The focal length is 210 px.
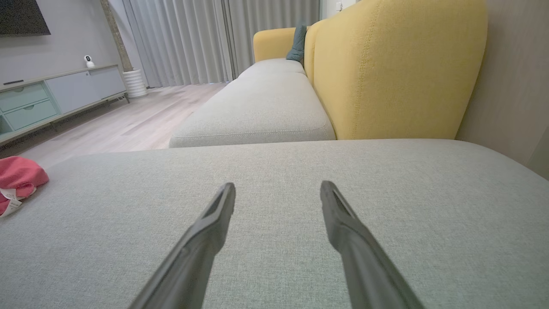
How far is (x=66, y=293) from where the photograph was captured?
0.215 m

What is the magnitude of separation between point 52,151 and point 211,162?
2.006 metres

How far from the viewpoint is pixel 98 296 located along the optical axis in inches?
8.27

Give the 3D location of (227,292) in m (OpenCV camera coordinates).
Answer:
(-0.046, 0.117, 0.204)

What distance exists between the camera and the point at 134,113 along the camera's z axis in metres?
2.325

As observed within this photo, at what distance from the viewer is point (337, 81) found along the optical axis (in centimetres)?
68.1

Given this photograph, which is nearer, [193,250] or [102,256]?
[193,250]

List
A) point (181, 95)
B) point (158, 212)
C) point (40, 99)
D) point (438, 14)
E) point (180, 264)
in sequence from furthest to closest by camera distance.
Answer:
point (181, 95) → point (40, 99) → point (438, 14) → point (158, 212) → point (180, 264)

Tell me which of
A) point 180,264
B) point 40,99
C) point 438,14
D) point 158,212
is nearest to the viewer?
point 180,264

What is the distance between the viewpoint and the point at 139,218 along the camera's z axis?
0.293 metres

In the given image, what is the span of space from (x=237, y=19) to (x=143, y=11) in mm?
1515

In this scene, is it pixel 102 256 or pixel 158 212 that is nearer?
pixel 102 256

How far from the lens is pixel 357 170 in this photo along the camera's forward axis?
0.352 metres

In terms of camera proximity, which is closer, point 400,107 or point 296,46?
point 400,107

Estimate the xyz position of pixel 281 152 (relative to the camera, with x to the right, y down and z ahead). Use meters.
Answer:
(0.013, -0.039, 0.433)

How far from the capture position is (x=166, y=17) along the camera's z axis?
3.250 metres

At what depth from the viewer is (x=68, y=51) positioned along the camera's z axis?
2352mm

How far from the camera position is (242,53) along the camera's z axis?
3466 mm

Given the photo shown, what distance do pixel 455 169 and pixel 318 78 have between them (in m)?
0.978

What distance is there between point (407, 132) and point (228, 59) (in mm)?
3570

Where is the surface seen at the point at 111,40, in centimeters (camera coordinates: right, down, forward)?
(-228.1, -184.7, 284.4)

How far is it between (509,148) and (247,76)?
4.659 ft

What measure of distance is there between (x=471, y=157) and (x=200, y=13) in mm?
4001
